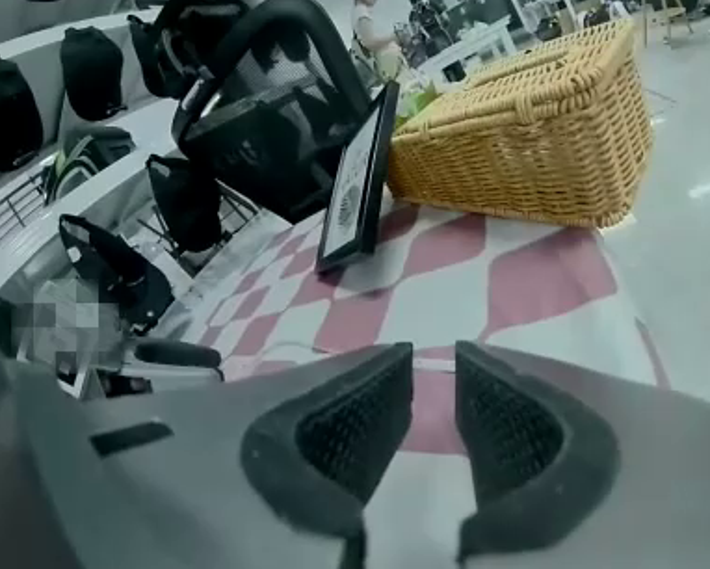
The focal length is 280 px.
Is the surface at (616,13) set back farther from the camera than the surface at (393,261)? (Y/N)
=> Y
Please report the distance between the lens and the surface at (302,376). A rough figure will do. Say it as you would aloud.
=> eighty-eight millimetres
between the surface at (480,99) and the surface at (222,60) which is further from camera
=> the surface at (222,60)
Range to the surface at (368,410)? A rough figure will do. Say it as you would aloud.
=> eighty-nine millimetres
